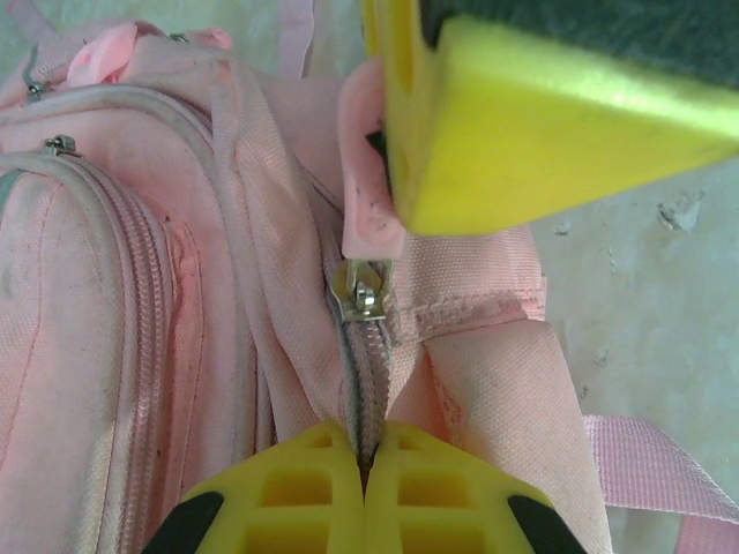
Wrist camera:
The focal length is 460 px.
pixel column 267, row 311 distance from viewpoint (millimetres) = 92
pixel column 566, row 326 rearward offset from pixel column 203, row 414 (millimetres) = 80
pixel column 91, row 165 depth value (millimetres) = 118
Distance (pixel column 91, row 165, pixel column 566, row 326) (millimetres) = 178
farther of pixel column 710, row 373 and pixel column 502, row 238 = pixel column 710, row 373
